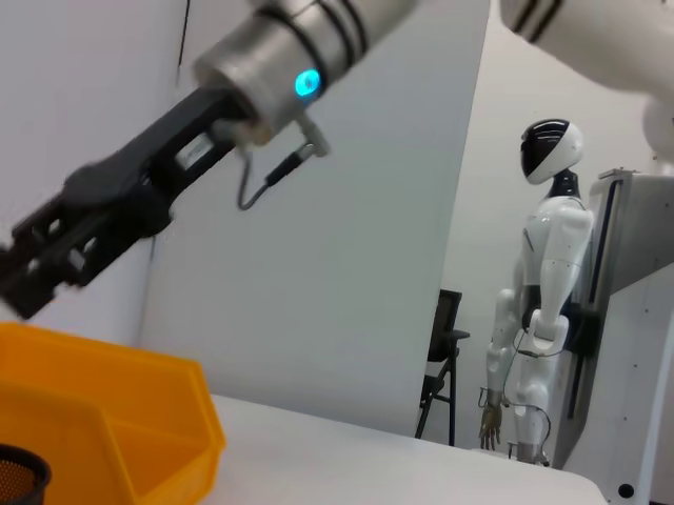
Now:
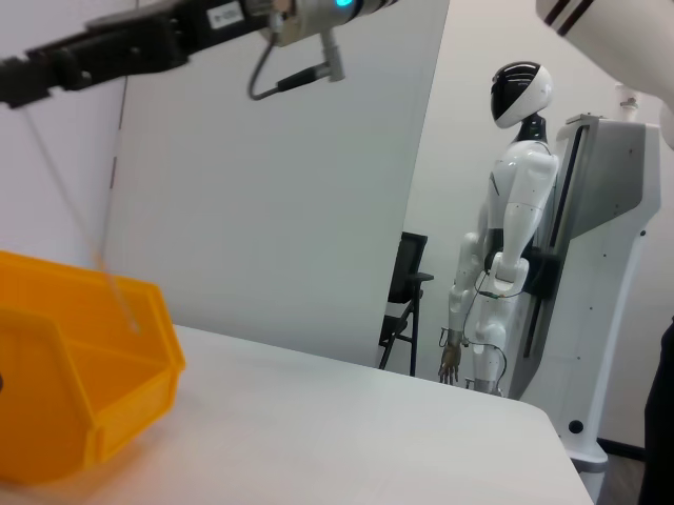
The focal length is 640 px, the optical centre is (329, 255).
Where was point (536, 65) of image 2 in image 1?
[565, 122]
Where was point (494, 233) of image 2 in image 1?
[530, 289]
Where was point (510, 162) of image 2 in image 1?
[543, 218]
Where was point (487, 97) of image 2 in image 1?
[517, 155]
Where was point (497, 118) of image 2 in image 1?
[528, 175]
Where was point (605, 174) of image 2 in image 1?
[641, 228]
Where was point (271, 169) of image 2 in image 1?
[306, 238]
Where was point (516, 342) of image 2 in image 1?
[559, 402]
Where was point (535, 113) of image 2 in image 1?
[566, 168]
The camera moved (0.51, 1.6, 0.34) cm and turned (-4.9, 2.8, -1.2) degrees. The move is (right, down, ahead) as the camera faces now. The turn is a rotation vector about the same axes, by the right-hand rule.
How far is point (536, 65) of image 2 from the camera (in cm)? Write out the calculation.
Same point in image 1: (565, 122)
Lens distortion: small
Corrected for the turn = (565, 122) rotated by (4.9, -2.8, 1.2) degrees = (538, 71)
Shift in y = 71 − 65 = 6 px, too small to triangulate
Estimated depth ≈ 201.6 cm
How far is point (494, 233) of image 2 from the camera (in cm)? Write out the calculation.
Same point in image 1: (530, 289)
Lens distortion: small
Corrected for the turn = (530, 289) rotated by (4.9, -2.8, 1.2) degrees = (496, 238)
Shift in y = 238 − 233 = 5 px, too small to triangulate
Estimated depth ≈ 200.2 cm
